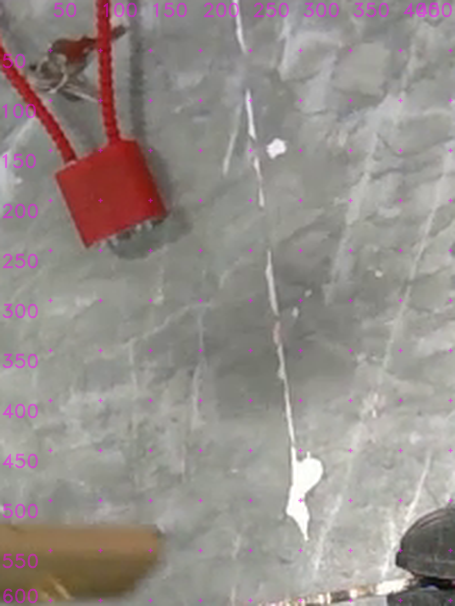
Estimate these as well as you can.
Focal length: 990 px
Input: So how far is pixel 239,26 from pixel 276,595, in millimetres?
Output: 225
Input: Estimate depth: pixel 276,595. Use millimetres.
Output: 412
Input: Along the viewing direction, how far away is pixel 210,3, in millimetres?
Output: 399
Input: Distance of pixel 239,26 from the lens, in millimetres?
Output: 396
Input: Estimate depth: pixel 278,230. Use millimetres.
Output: 397
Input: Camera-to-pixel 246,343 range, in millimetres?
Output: 406
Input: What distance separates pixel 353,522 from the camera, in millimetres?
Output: 396
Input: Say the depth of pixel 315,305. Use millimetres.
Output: 394
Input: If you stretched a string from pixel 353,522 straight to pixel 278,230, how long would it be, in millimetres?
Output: 120
